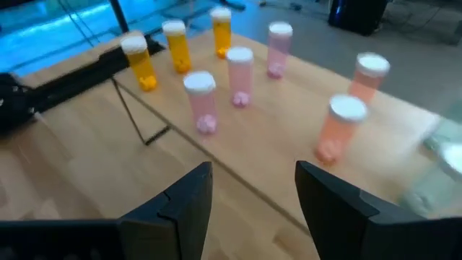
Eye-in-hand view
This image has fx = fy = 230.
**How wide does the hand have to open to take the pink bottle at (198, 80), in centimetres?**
~2.2 centimetres.

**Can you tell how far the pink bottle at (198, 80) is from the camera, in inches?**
~7.9 inches.

